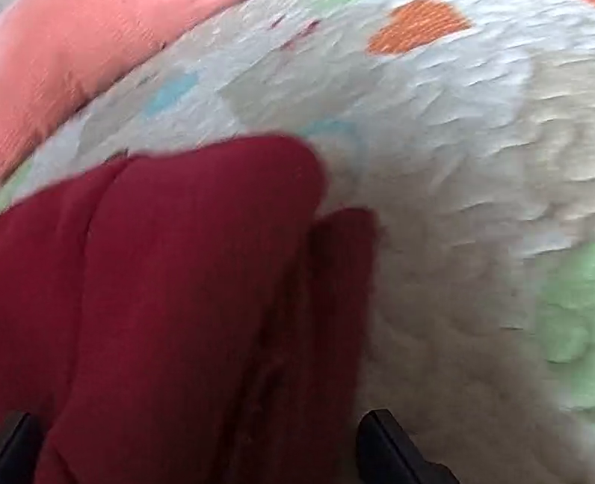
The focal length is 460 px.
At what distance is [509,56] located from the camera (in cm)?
18.3

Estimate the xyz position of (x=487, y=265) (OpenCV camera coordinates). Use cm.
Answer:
(5.5, 0.5, 12.5)

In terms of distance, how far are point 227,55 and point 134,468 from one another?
34.4cm

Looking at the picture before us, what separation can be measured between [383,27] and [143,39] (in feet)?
1.078

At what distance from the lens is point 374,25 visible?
256 mm

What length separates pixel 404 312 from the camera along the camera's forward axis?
0.421 ft

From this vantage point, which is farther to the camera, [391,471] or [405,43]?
[405,43]

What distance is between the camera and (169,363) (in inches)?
3.61

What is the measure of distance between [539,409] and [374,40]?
215 millimetres

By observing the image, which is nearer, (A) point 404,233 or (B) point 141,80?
(A) point 404,233

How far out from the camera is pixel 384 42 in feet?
0.786

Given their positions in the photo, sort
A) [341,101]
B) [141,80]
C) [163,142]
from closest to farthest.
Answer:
[341,101] < [163,142] < [141,80]

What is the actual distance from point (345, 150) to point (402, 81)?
5.0 cm

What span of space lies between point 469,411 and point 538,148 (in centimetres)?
9.4

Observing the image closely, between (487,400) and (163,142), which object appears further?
(163,142)

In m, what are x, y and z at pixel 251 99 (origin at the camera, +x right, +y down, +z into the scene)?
(-0.025, -0.088, 0.275)

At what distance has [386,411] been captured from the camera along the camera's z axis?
3.94 inches

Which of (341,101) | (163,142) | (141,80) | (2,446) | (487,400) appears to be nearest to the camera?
(2,446)

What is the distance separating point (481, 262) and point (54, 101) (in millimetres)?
504

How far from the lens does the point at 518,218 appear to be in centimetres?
13.0

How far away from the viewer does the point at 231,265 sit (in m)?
0.107

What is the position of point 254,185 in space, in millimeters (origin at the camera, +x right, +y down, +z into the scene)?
(-11, -15, 123)

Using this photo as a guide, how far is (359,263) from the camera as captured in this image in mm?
135
